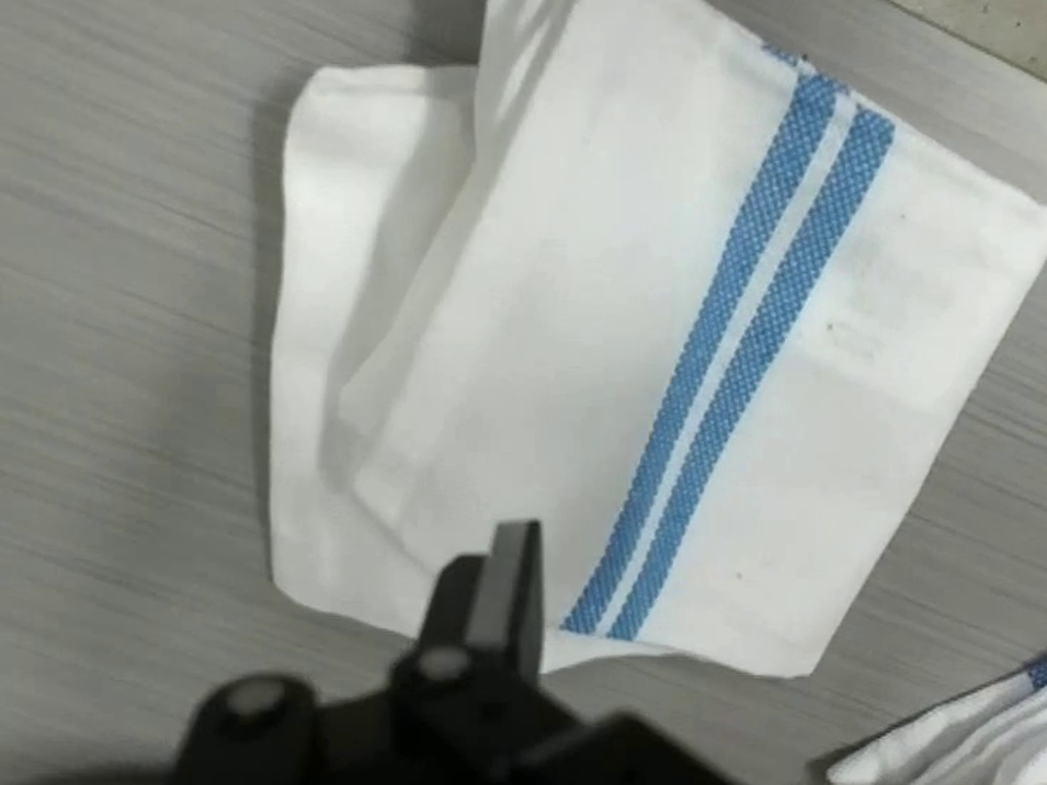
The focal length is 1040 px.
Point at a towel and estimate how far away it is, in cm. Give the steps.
Location: (655, 289)
Edge pixels: (285, 166), (908, 507)
Size in pixels = sqrt((908 - 285)^2 + (507 - 166)^2) = 710 px
True size: about 18.0 cm
Distance = focal length * true size / size in pixels = 1040 * 18.0 / 710 = 26.4 cm
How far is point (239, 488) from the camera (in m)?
0.281
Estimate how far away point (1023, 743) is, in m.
0.312
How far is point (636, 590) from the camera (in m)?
0.282
